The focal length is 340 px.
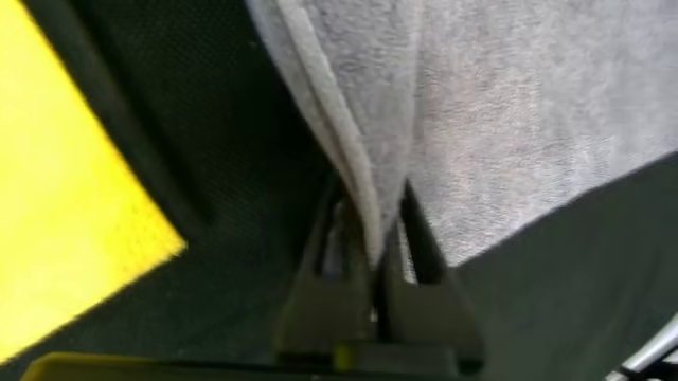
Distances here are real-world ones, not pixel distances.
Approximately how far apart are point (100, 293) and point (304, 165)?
0.235 ft

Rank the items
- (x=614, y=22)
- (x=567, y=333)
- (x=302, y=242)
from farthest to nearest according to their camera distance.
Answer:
(x=567, y=333) → (x=614, y=22) → (x=302, y=242)

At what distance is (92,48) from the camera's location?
0.281ft

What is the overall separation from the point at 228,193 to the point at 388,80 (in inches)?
2.62

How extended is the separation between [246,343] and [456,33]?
0.139 m

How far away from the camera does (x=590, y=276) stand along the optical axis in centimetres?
22.0

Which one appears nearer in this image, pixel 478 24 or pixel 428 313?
pixel 428 313

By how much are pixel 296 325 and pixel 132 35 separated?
8.5 centimetres

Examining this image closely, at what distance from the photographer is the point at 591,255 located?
0.708ft

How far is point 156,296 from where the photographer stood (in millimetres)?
104

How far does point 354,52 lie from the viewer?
11.4 centimetres

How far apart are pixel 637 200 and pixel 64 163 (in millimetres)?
311

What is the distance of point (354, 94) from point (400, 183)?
0.034 meters

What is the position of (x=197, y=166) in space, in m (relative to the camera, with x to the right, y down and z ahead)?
(-0.041, -0.007, 0.103)

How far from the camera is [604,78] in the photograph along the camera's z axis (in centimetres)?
17.4

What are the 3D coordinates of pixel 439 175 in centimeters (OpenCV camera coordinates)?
(4.4, -0.6, 14.0)

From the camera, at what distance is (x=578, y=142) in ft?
0.569

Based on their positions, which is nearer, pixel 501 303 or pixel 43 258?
pixel 43 258

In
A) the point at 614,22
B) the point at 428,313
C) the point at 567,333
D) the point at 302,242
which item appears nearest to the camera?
the point at 428,313

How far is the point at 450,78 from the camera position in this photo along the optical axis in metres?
0.134

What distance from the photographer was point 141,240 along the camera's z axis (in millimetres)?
98

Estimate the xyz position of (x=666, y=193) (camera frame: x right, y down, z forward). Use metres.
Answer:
(0.245, 0.003, 0.249)

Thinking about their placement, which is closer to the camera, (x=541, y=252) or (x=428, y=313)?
(x=428, y=313)
